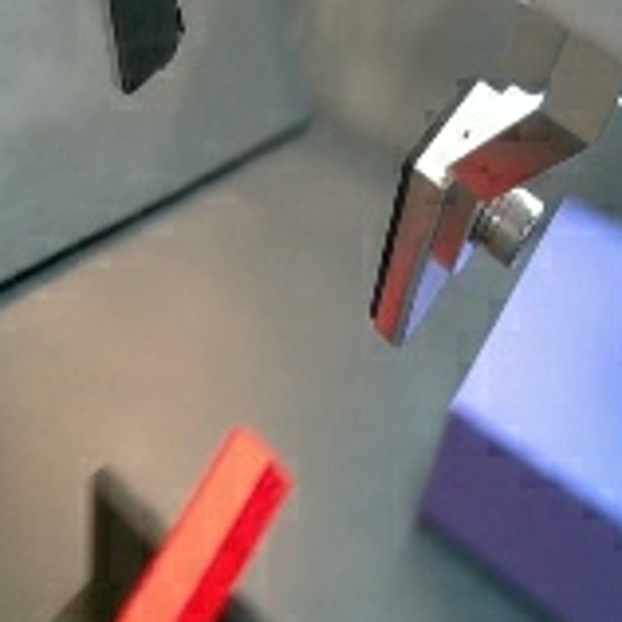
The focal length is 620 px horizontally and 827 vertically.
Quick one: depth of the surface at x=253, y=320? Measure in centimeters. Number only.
36.8

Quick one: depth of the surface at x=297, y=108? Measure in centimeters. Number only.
57.9

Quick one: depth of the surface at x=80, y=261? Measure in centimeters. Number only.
36.4

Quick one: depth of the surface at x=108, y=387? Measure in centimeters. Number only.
30.0

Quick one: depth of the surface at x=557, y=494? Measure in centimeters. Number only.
25.7

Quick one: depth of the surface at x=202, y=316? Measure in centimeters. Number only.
35.8

